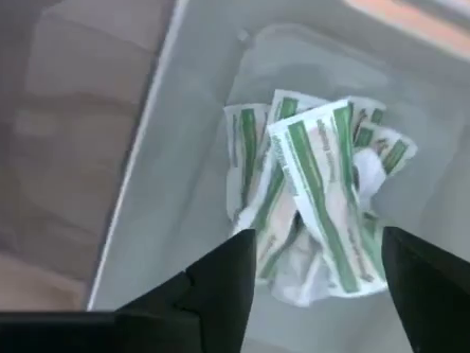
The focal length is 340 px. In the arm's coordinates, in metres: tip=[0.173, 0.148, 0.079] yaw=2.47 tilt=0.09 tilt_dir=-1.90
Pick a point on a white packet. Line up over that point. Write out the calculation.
White packet: at (247, 116)
Going straight down, the gripper lands at: (311, 203)
Offset right in the image ≈ -0.032 m
Offset up in the image ≈ 0.034 m
Image right, in the arm's axes = (cos(yaw), sin(yaw)) = (cos(2.47), sin(2.47)) = (-0.783, 0.622)
Image up, in the arm's axes = (-sin(yaw), cos(yaw)) = (-0.622, -0.783)
Move = offset right × image right + offset up × image up = -0.032 × (-0.783, 0.622) + 0.034 × (-0.622, -0.783) = (0.004, -0.047) m
New position = tip + move = (0.173, 0.148) + (0.004, -0.047) = (0.177, 0.101) m
Distance to move = √(0.004² + (-0.047)²) = 0.047 m
Lined up already (within 0.02 m)? 0.047 ≥ 0.02, so no
